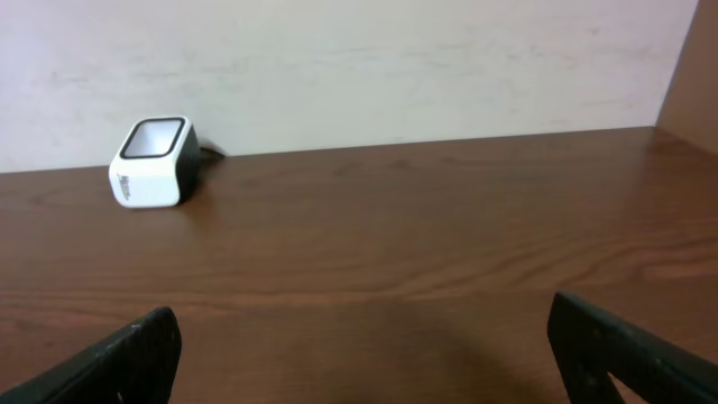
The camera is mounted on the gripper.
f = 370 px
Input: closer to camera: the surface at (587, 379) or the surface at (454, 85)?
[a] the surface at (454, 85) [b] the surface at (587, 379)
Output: [b]
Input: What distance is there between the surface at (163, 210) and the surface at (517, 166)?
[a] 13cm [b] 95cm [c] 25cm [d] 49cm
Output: [d]
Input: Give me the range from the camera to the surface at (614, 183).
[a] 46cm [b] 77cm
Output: [a]
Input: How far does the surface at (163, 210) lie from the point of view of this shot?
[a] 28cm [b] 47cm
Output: [b]
